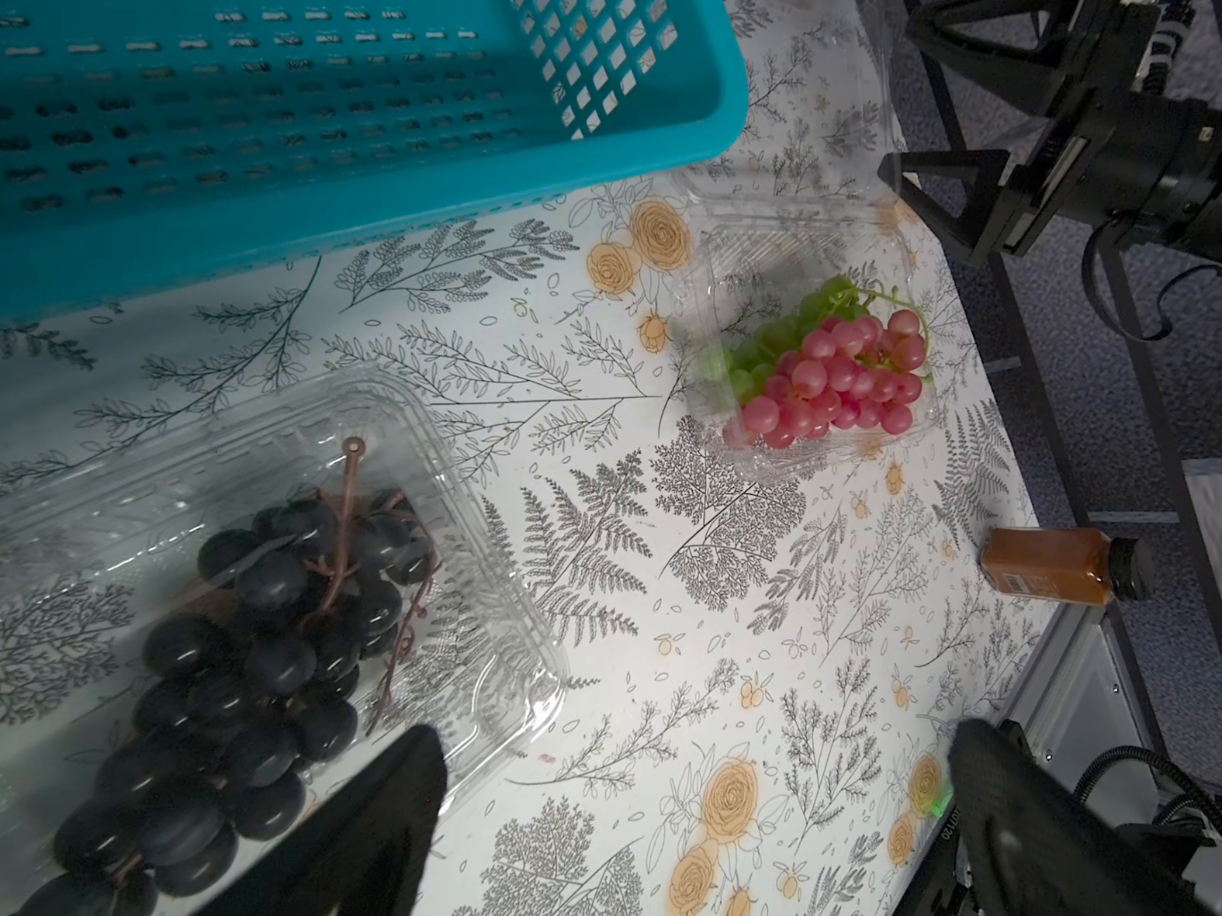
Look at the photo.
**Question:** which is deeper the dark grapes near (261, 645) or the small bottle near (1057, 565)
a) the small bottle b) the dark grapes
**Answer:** a

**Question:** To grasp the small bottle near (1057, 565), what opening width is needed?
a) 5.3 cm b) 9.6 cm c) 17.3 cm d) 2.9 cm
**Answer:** a

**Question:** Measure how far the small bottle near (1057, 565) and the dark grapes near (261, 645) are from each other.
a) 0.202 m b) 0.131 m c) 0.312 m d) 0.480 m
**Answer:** d

